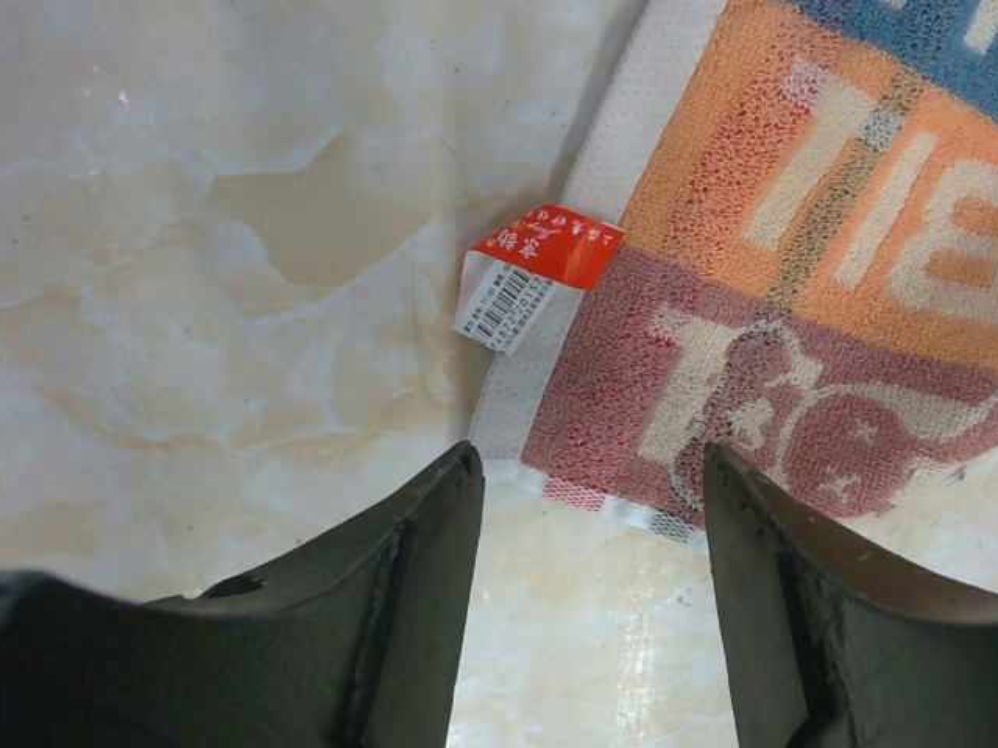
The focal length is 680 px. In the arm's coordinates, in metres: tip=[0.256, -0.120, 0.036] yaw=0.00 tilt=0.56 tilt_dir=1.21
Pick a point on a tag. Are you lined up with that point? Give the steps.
Tag: pixel (554, 248)
Where the gripper would land: (569, 413)
Offset right in the image ≈ -0.005 m
Offset up in the image ≈ 0.044 m
Image right, in the arm's axes = (cos(yaw), sin(yaw)) = (cos(0.00), sin(0.00)) = (1.000, 0.000)
Image up, in the arm's axes = (-sin(yaw), cos(yaw)) = (0.000, 1.000)
Move = offset right × image right + offset up × image up = -0.005 × (1.000, 0.000) + 0.044 × (0.000, 1.000) = (-0.005, 0.044) m
Goal = tip + move = (0.256, -0.120) + (-0.005, 0.044) = (0.251, -0.076) m
Distance to move = √((-0.005)² + 0.044²) = 0.044 m
Lined up (within 0.02 m)? 0.044 ≥ 0.02, so no
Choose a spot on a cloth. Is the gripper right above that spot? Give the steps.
Cloth: pixel (917, 183)
Where the gripper would land: (569, 413)
Offset right in the image ≈ 0.091 m
Offset up in the image ≈ 0.057 m
Image right, in the arm's axes = (cos(yaw), sin(yaw)) = (cos(0.00), sin(0.00)) = (1.000, 0.000)
Image up, in the arm's axes = (-sin(yaw), cos(yaw)) = (0.000, 1.000)
Move = offset right × image right + offset up × image up = 0.091 × (1.000, 0.000) + 0.057 × (0.000, 1.000) = (0.091, 0.057) m
Goal = tip + move = (0.256, -0.120) + (0.091, 0.057) = (0.347, -0.063) m
Distance to move = √(0.091² + 0.057²) = 0.107 m
Lined up (within 0.02 m)? 0.107 ≥ 0.02, so no
